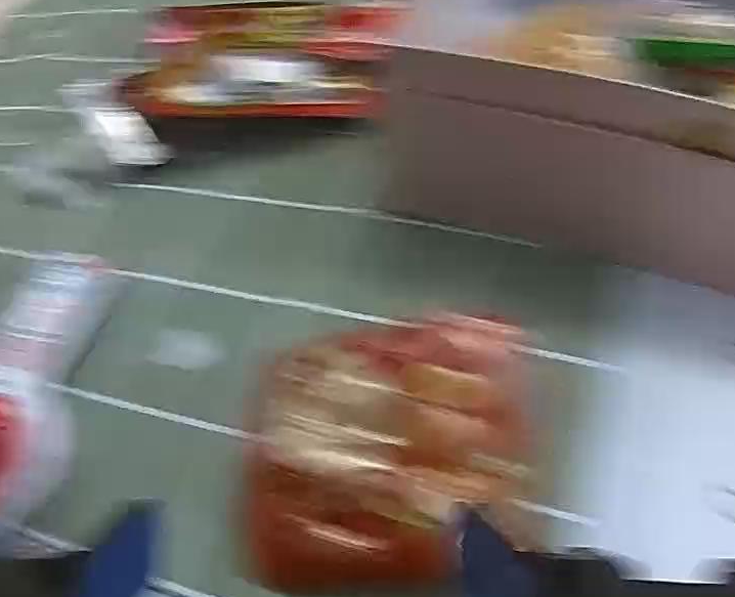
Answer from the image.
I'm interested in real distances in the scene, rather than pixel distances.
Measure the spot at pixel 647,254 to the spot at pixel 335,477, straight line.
12.9 cm
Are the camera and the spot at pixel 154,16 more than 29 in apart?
no
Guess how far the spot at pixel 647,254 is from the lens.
24.2 cm
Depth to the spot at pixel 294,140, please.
31.2 cm
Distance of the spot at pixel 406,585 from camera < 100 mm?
no
